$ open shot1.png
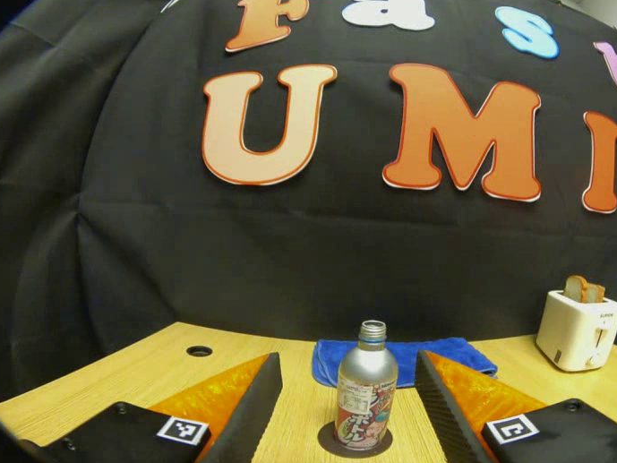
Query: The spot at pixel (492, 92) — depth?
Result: 49.4 centimetres.
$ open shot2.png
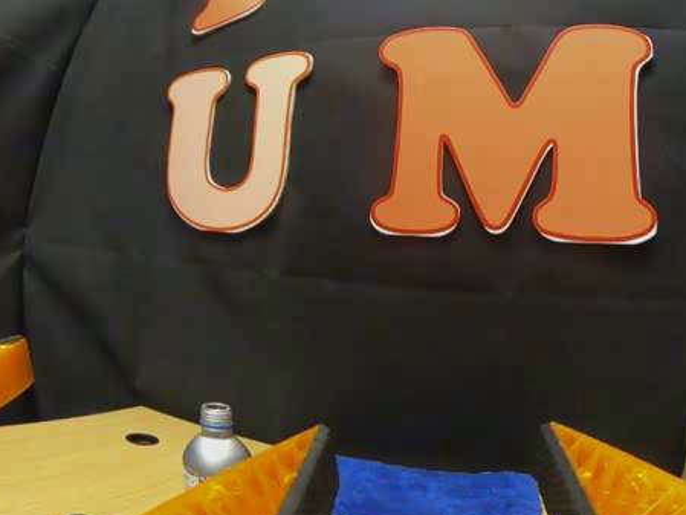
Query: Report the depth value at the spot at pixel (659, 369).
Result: 48.6 centimetres.
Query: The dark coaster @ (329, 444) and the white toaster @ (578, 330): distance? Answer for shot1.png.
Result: 51.5 centimetres.
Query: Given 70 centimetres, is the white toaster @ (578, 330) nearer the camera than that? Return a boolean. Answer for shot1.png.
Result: True
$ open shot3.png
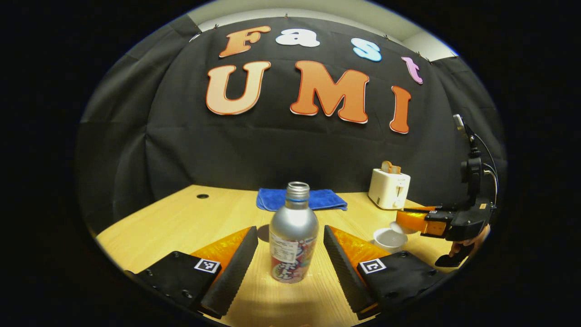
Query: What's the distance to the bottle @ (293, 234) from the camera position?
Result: 14.9 centimetres.
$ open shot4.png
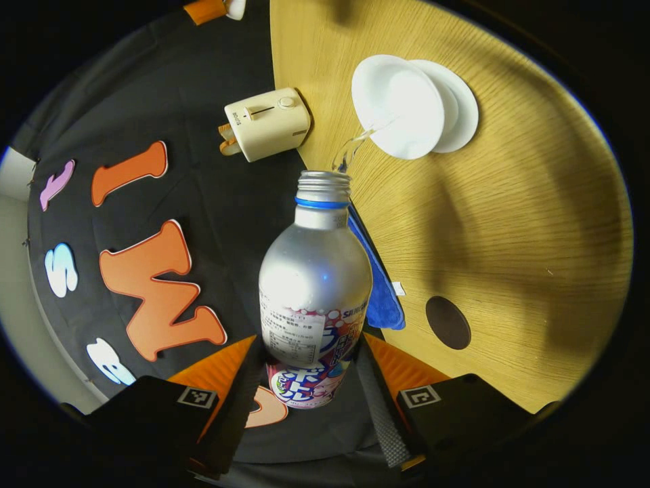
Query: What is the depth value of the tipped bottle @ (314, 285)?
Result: 8.6 centimetres.
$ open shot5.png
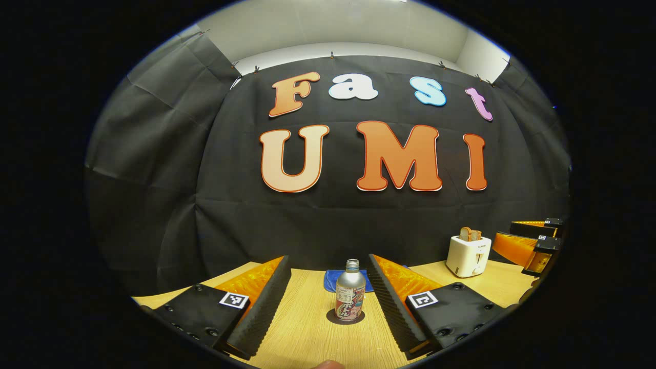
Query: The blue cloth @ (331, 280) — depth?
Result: 50.2 centimetres.
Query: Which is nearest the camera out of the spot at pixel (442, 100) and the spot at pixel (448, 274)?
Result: The spot at pixel (448, 274).
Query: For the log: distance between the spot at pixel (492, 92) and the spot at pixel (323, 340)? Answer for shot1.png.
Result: 74.8 centimetres.
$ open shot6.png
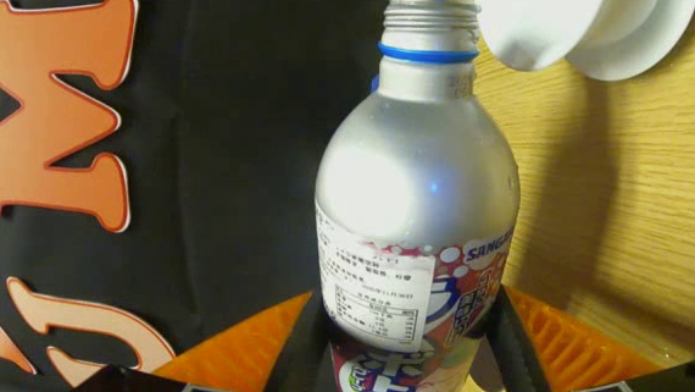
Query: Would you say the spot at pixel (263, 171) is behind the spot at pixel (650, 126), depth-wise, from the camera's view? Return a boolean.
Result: True
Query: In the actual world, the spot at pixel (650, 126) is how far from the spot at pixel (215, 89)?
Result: 51.9 centimetres.
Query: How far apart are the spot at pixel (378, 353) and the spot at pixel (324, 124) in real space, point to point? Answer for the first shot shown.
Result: 50.1 centimetres.
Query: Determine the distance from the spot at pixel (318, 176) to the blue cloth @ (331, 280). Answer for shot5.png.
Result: 45.8 centimetres.
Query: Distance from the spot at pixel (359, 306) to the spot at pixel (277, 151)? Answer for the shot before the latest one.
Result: 68.7 centimetres.
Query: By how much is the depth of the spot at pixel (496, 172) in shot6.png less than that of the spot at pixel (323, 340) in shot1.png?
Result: 46.8 centimetres.
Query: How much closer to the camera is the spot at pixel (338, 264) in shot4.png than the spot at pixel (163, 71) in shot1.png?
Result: 51.9 centimetres.
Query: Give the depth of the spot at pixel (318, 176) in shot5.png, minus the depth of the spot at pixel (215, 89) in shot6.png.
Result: 13.5 centimetres.
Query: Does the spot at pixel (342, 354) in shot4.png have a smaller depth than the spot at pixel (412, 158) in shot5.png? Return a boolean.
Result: True
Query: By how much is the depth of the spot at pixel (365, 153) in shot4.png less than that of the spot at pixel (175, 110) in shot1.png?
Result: 31.1 centimetres.
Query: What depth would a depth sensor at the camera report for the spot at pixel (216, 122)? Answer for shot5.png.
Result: 72.4 centimetres.
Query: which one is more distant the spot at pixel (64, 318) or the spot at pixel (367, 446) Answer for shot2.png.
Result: The spot at pixel (64, 318).
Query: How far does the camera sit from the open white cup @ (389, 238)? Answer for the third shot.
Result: 21.8 centimetres.
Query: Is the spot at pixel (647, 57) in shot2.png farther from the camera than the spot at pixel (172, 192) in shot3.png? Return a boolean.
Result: False
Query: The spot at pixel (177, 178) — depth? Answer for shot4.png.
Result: 49.0 centimetres.
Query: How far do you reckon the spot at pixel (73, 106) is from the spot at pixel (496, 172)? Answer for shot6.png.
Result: 59.9 centimetres.
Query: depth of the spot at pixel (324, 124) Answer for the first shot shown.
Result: 56.1 centimetres.
